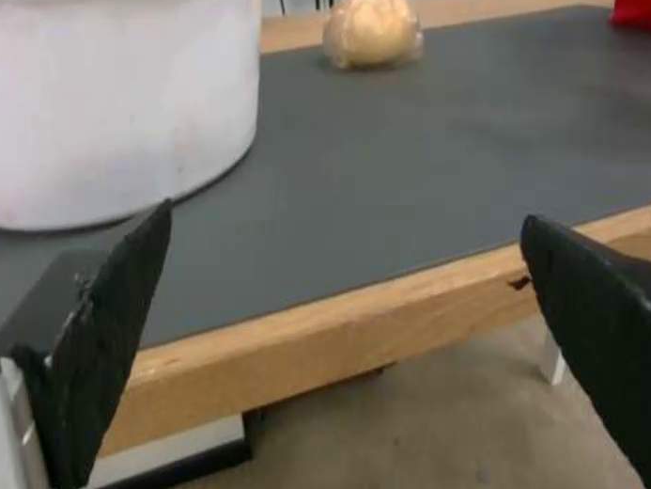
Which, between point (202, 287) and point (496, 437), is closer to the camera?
point (202, 287)

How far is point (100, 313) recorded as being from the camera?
0.09 metres

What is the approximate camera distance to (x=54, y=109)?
0.21m

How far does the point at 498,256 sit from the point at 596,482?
1030 millimetres

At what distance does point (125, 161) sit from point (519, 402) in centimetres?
117.6

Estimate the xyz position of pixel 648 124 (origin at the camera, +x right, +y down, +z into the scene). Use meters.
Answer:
(0.228, -0.064, 0.326)

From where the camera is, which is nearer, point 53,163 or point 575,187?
point 53,163

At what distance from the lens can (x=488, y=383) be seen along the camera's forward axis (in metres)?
1.24

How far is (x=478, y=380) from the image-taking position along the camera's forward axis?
124.8cm

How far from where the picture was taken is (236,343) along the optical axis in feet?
0.62

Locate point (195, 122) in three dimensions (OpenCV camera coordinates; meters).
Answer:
(-0.073, -0.052, 0.253)

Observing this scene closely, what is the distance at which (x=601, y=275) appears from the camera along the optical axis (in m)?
0.10

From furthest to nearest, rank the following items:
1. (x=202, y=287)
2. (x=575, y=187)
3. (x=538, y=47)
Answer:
(x=538, y=47) → (x=575, y=187) → (x=202, y=287)

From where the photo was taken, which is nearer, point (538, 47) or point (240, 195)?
point (240, 195)

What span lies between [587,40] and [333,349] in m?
0.46

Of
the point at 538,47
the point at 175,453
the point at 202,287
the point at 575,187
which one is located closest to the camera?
the point at 202,287

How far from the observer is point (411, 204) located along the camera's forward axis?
0.26 meters

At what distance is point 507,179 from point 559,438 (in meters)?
1.02

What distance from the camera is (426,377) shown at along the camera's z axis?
49.57 inches

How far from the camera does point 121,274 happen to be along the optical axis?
0.10 meters

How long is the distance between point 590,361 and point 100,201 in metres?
0.23

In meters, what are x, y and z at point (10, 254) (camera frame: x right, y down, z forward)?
(-0.169, 0.004, 0.237)

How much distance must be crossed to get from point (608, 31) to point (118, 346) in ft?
2.00
